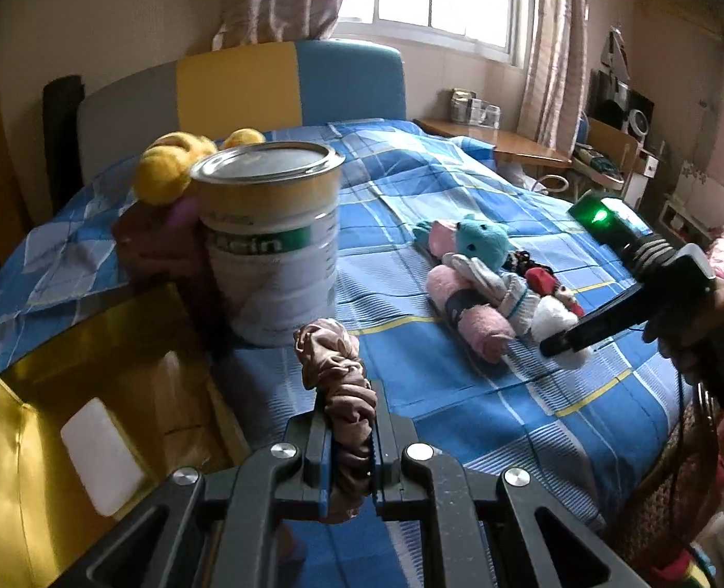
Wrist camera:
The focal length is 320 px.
The point at 311,140 sits seventy-eight centimetres from the camera.
The point at 250,355 appears at a camera distance of twenty-eight centimetres.
In the comparison between the point at 597,329 and the point at 286,115, the closer to the camera is the point at 597,329.
The estimated depth of the point at 300,247 from the camera is twenty-four centimetres.
Of the point at 430,414 and the point at 359,212, the camera is closer to the point at 430,414.
distance from the point at 300,247 to the point at 430,414 is roughly seventeen centimetres
Measured in 3D, the distance from the point at 311,140 to the point at 250,355 is sixty-nine centimetres.
